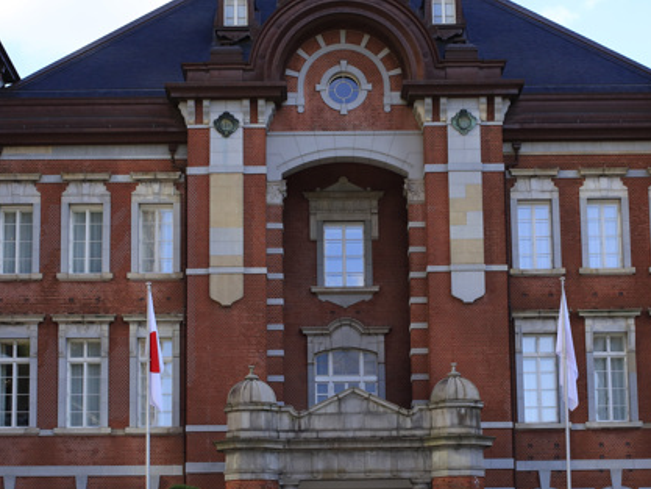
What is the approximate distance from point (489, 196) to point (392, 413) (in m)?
6.15

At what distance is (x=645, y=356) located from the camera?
129 ft

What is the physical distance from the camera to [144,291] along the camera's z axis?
3927 cm

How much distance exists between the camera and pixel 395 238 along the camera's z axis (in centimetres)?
4072

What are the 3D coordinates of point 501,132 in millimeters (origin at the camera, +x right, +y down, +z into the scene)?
(4388, -2794, 39431)

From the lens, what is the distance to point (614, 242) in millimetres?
39898

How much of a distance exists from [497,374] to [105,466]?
9721 mm

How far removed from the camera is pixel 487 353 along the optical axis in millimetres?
37937

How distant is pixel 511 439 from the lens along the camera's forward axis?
3765 centimetres

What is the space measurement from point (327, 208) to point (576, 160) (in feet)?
21.2

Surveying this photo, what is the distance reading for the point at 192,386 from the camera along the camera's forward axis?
3784cm

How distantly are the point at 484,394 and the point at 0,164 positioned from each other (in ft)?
44.0

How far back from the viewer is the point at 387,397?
39.7 meters

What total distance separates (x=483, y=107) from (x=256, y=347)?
8.17m

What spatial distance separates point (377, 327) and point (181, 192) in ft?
19.6

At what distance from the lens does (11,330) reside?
39.1m

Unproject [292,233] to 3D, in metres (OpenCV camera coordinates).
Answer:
(-0.84, -0.28, 40.74)

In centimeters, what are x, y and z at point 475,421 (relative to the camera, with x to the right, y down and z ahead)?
(340, 400, 3582)
